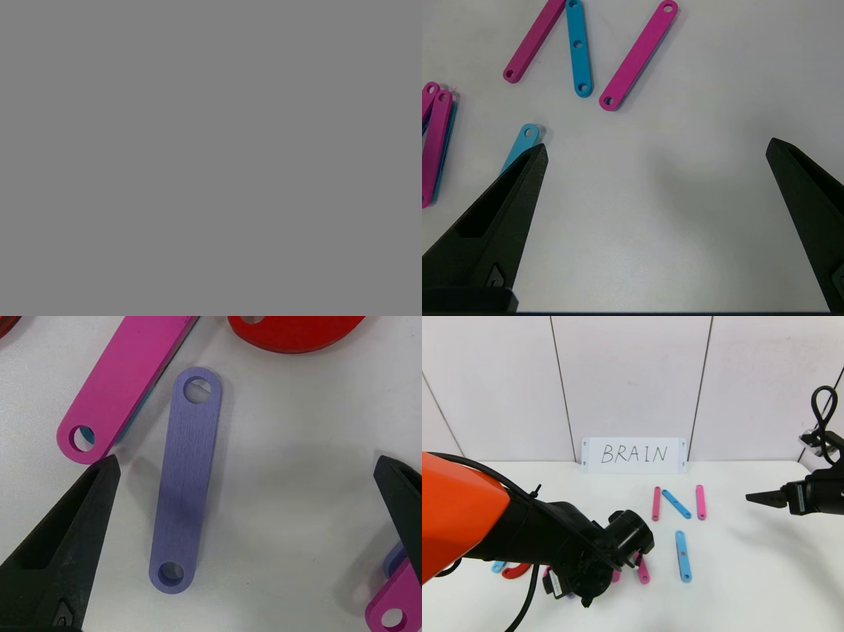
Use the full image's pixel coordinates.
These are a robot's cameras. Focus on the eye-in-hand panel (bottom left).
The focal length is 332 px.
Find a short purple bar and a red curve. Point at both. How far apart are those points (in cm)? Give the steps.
Short purple bar: pixel (186, 480), depth: about 12.6 cm
Red curve: pixel (301, 321), depth: about 11.9 cm
Difference in the image plane: about 7.2 cm
Depth difference = 12.6 - 11.9 = 0.7 cm
Total distance = sqrt(difference in the image plane^2 + depth difference^2) = sqrt(7.2^2 + 0.7^2) = 7.2 cm
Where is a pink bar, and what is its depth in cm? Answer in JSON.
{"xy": [132, 372], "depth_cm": 11.8}
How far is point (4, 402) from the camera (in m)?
0.13
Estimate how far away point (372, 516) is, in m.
0.13
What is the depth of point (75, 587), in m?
0.08
